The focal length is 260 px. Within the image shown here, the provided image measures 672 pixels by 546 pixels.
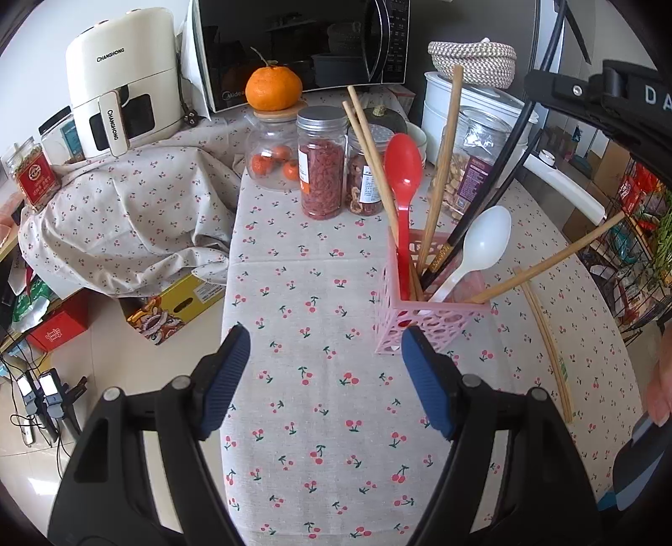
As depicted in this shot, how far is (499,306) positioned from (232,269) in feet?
1.099

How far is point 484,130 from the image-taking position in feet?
0.826

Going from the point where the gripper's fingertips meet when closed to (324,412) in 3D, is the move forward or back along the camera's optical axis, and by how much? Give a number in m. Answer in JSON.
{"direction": "forward", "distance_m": 0.073}

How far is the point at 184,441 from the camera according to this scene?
0.048m

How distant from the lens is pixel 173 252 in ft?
1.588

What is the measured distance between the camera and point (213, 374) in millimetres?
77

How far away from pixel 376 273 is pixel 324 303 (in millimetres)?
73

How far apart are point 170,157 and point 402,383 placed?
0.485m

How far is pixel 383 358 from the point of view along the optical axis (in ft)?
0.774

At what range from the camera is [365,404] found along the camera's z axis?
20.8 centimetres

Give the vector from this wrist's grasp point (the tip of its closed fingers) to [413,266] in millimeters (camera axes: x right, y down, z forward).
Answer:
(74, -33, 75)

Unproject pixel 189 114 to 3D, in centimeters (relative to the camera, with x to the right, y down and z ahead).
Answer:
(-27.1, -29.9, 40.3)

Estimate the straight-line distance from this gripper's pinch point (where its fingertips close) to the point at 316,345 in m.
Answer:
0.124

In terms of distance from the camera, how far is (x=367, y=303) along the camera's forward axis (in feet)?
0.902

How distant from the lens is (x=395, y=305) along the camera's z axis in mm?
161

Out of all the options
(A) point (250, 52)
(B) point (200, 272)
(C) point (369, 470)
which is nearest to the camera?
(C) point (369, 470)

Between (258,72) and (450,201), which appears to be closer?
(258,72)

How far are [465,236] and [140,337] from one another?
0.754 m

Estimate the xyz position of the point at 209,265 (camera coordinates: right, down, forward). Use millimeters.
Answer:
(-253, 4, 528)

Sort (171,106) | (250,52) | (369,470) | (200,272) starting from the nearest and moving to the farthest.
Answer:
(369,470) → (250,52) → (171,106) → (200,272)

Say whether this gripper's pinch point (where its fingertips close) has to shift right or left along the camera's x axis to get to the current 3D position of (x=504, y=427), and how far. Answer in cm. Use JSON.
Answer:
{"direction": "right", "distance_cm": 5.9}

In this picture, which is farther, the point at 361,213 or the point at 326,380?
the point at 361,213

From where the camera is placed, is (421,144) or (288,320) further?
(421,144)

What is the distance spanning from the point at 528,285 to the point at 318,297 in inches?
11.36

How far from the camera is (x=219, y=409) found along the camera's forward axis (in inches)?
2.86

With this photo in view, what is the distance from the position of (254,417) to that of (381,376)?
0.125m

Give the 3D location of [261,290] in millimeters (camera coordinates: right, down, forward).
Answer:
(-71, 30, 284)
